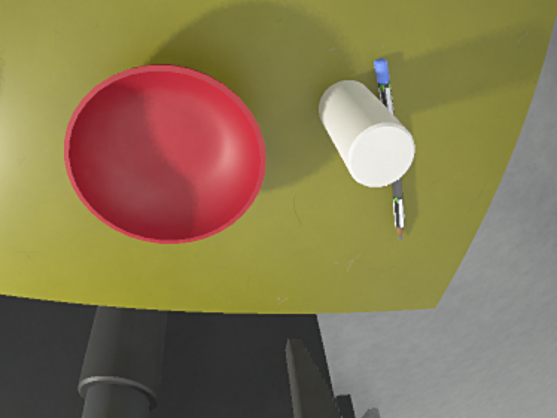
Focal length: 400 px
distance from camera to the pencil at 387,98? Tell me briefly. Roughly 22.9cm from the viewpoint.
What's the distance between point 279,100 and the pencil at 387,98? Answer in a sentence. It's about 6.5cm.
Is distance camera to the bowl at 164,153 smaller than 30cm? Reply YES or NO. YES.
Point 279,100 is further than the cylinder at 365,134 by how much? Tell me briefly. By about 5.1cm.
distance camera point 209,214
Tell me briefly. Maybe 24.5cm.
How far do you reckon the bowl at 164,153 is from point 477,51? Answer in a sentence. The distance is about 20.8cm.
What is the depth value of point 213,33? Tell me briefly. 20.0cm, roughly.
